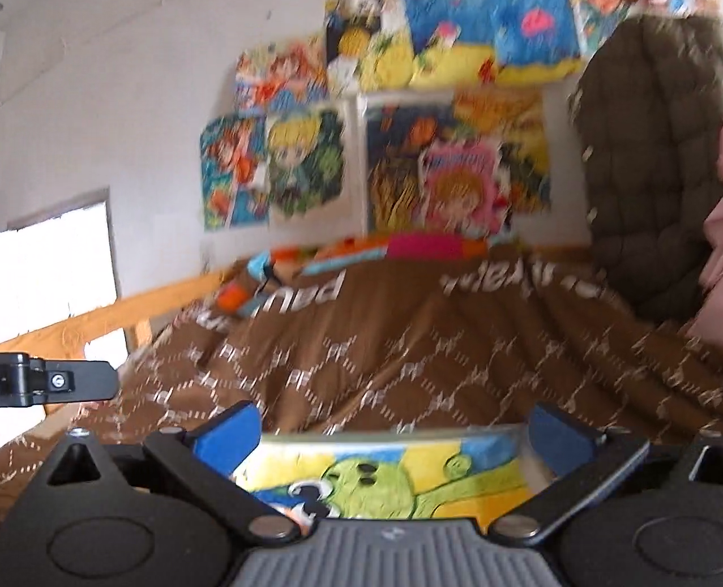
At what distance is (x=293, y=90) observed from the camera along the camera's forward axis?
3.888 ft

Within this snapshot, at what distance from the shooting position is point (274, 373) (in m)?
0.659

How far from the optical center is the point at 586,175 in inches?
31.93

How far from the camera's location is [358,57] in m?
1.124

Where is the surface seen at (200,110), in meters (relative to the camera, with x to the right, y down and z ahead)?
(-0.564, -0.626, 1.275)

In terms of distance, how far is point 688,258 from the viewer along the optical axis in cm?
55.6

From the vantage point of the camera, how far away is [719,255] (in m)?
0.454

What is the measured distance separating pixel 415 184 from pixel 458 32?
0.496m

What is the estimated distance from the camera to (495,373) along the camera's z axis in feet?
1.922

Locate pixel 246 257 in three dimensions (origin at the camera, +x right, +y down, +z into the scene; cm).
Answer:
(-35.3, -11.1, 124.7)

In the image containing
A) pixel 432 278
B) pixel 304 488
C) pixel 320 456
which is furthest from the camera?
pixel 432 278

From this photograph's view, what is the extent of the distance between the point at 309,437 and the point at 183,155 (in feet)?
3.879

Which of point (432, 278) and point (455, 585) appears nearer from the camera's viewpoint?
point (455, 585)

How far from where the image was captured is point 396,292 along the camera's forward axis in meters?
0.744

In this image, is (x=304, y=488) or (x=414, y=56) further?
(x=414, y=56)

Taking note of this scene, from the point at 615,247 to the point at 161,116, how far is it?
1.486m

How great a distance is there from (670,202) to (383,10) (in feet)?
3.241

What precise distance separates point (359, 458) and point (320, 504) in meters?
0.089

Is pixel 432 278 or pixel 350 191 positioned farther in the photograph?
pixel 350 191

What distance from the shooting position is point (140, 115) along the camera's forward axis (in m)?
1.337

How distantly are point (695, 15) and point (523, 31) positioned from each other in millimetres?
545

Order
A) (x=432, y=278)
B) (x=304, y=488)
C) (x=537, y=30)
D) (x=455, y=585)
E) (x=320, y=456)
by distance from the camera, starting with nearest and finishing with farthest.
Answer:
(x=455, y=585)
(x=304, y=488)
(x=320, y=456)
(x=432, y=278)
(x=537, y=30)

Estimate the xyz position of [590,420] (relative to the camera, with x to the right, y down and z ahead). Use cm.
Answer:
(28.9, 16.2, 46.0)
